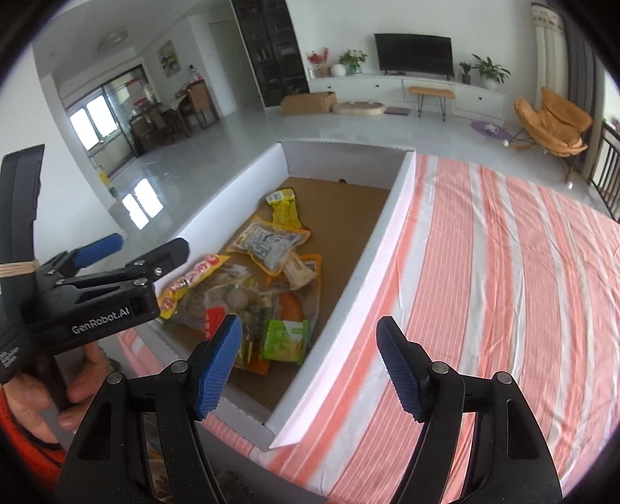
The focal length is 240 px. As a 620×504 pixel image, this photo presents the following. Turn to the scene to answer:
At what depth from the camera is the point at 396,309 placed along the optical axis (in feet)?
0.982

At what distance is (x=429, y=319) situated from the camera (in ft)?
0.912

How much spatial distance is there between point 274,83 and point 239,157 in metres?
1.487

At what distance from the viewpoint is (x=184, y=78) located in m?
3.018

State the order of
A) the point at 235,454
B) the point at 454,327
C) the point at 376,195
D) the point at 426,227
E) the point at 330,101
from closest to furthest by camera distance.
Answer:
1. the point at 235,454
2. the point at 454,327
3. the point at 426,227
4. the point at 376,195
5. the point at 330,101

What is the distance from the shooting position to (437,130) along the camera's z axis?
1.728m

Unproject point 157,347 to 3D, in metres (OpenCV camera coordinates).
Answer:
(-0.163, 0.100, 0.211)

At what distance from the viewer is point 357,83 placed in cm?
218.7

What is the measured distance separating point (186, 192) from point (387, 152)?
6.617 feet

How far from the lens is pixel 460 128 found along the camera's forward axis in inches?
67.79

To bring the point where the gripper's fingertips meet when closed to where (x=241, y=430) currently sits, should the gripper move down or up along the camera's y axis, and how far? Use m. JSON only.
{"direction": "down", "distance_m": 0.100}

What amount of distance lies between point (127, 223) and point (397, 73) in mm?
3320

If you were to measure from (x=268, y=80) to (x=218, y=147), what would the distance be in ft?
4.044

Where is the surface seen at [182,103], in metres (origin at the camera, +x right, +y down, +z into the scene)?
(-1.996, -2.457, 2.881)

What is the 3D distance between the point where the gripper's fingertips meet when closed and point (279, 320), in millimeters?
160

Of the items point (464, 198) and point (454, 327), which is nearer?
point (454, 327)

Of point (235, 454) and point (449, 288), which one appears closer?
point (235, 454)

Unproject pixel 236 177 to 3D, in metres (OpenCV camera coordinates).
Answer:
(-0.135, -0.151, 0.426)

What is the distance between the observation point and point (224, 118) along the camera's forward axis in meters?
3.549

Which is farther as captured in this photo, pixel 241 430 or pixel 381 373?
pixel 381 373

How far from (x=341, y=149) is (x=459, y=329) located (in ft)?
1.257

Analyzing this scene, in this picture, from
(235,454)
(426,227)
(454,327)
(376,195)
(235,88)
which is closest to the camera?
(235,454)

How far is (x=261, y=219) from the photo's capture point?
0.468 meters

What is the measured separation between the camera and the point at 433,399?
6.2cm

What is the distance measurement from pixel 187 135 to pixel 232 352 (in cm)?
426.4

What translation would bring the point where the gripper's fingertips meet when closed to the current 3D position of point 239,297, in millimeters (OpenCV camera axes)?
(-81, 12, 145)

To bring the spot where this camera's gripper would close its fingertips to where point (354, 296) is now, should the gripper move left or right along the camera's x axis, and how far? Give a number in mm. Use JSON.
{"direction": "right", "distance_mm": 43}
